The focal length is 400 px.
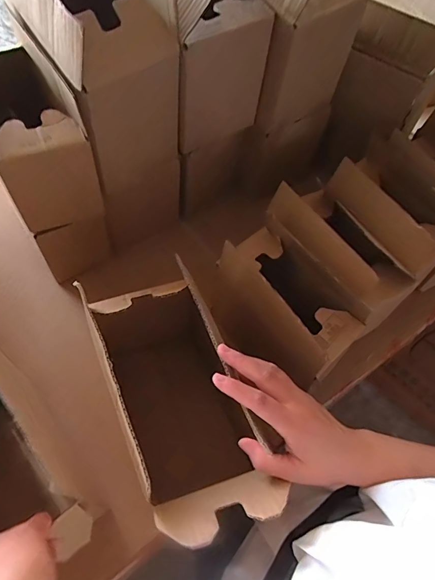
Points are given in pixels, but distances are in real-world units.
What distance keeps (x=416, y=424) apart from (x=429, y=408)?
0.088 metres

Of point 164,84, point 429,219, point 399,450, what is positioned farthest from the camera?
point 429,219

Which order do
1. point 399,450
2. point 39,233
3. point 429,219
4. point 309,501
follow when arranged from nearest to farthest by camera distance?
point 399,450, point 309,501, point 39,233, point 429,219

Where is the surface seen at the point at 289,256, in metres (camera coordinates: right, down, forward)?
(0.101, -0.044, 0.564)

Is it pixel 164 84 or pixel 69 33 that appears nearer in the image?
pixel 69 33

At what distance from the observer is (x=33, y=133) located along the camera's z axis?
0.447m

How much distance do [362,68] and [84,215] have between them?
0.474 meters

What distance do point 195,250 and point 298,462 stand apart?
1.461ft

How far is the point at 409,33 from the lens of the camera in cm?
69.9

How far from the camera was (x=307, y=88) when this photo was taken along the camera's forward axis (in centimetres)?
62.0

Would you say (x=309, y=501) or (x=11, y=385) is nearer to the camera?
(x=309, y=501)

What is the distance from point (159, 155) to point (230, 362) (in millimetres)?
357

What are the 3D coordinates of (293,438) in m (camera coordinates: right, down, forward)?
(0.065, 0.127, 0.334)

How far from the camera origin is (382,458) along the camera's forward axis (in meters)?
0.345

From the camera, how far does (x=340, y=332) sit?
0.487 meters

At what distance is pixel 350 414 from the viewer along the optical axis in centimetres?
128.9

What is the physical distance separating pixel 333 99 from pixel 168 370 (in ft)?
1.661

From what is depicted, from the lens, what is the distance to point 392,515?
0.309 meters

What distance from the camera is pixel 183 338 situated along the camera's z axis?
58.7 centimetres

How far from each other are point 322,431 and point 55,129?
421 millimetres

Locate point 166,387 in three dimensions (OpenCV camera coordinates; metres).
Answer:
(-0.077, 0.146, 0.579)

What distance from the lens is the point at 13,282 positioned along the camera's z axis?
0.665 meters

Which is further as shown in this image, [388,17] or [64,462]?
[388,17]
